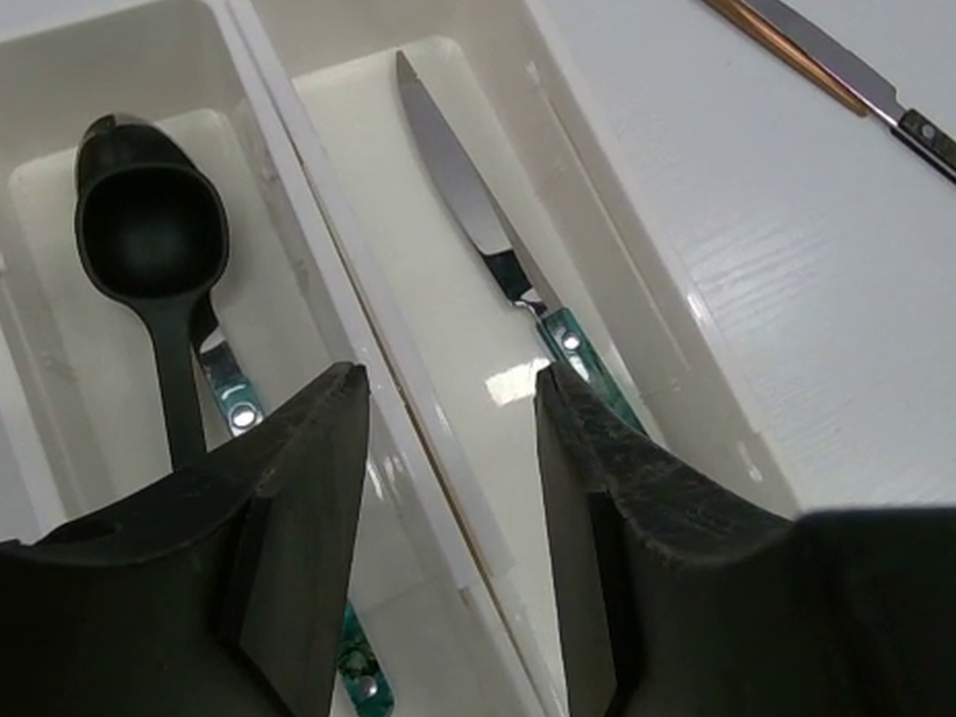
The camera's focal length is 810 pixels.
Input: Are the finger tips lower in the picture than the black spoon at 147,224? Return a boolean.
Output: true
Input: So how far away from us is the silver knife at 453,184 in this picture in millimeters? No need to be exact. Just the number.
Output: 304
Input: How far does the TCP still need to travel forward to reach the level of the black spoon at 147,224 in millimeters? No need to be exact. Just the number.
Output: 97
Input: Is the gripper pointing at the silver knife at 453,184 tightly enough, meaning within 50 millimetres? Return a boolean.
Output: false
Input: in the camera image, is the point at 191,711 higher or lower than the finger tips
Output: lower
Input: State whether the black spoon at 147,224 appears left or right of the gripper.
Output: left
